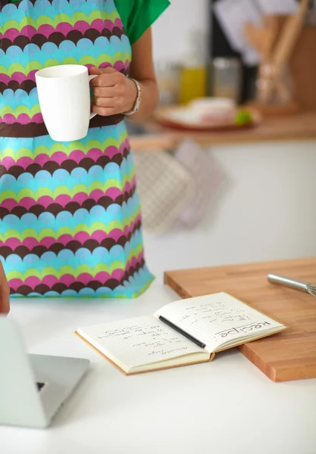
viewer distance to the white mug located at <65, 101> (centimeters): 151.0
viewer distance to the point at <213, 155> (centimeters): 259.3
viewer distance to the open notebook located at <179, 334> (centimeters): 152.7
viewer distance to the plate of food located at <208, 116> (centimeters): 269.1
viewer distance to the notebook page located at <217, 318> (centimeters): 154.3
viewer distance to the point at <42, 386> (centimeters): 140.5
